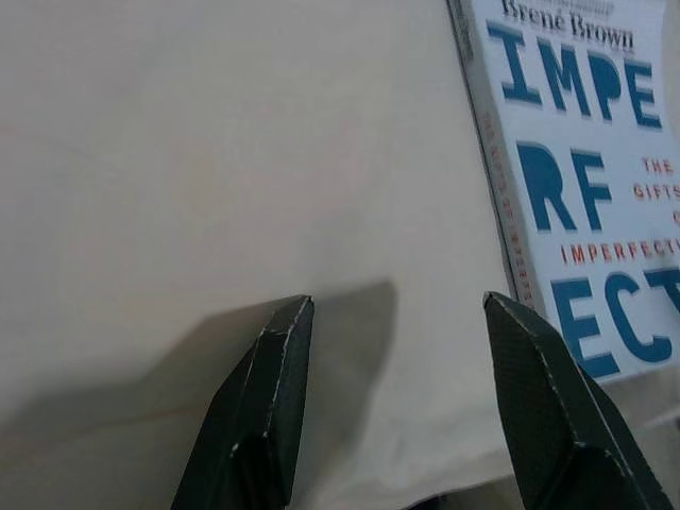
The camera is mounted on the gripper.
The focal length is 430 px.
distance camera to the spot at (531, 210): 16.2 centimetres
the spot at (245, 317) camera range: 10.2 centimetres
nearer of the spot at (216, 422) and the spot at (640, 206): The spot at (216, 422)
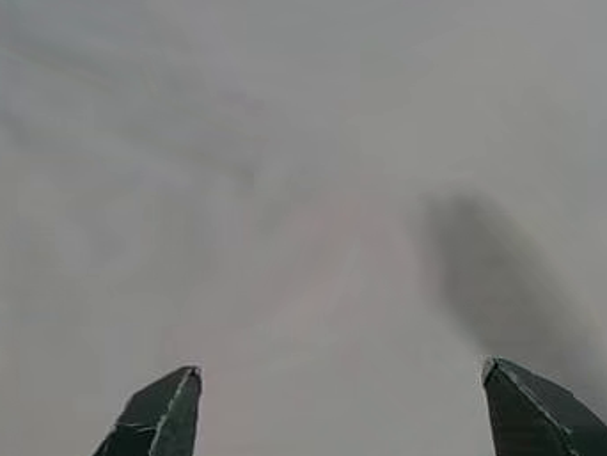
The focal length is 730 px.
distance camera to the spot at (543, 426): 8.8 centimetres
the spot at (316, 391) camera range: 36.6 centimetres
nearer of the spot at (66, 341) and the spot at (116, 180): The spot at (66, 341)
